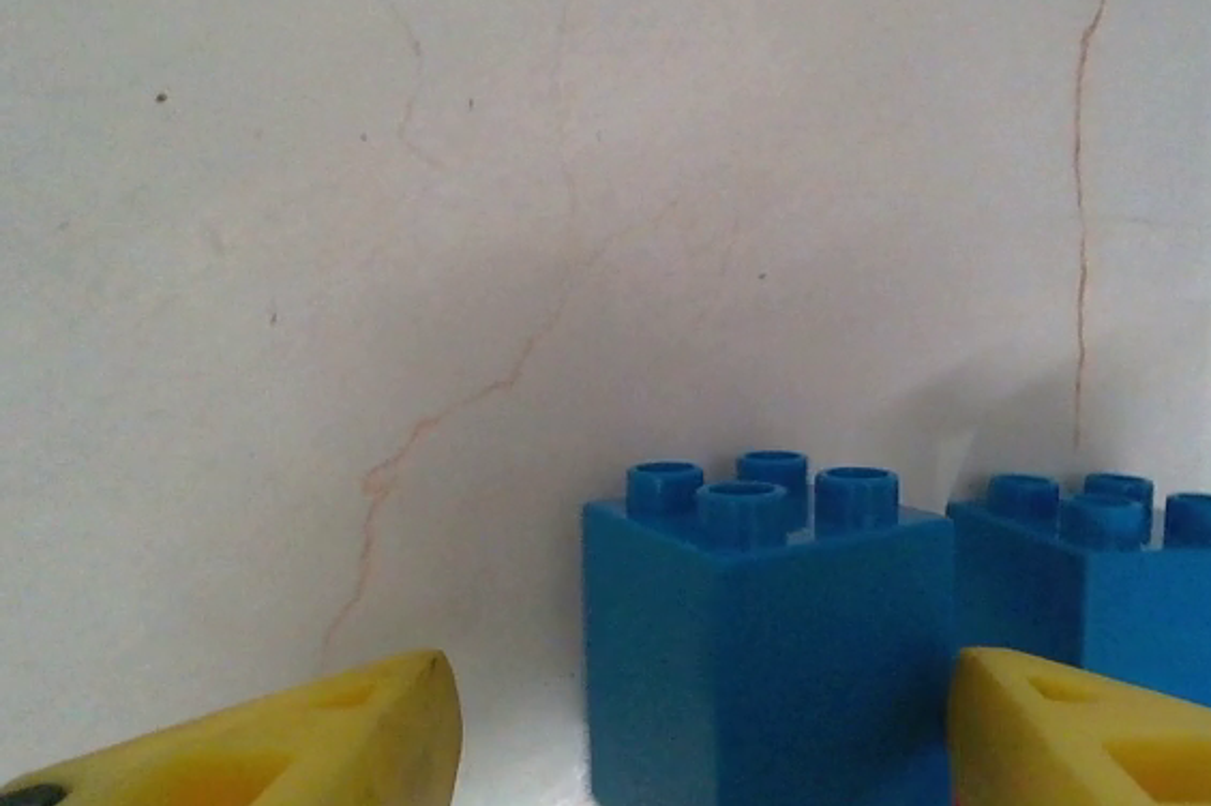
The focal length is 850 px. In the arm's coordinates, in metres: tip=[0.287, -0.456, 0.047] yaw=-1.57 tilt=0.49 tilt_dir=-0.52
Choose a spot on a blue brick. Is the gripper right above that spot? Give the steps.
Blue brick: at (768, 616)
Going straight down, the gripper lands at: (701, 694)
Error right in the image ≈ 0.005 m
Error up in the image ≈ 0.011 m
Image right, in the arm's axes = (cos(yaw), sin(yaw)) = (cos(-1.57), sin(-1.57)) = (0.001, -1.000)
Image up, in the arm's axes = (-sin(yaw), cos(yaw)) = (1.000, 0.001)
Move = error right × image right + error up × image up = 0.005 × (0.001, -1.000) + 0.011 × (1.000, 0.001) = (0.011, -0.005) m
Target = tip + move = (0.287, -0.456) + (0.011, -0.005) = (0.298, -0.461) m
Distance to move = √(0.011² + (-0.005)²) = 0.012 m
Lined up (within 0.02 m)? 0.012 < 0.02, so yes
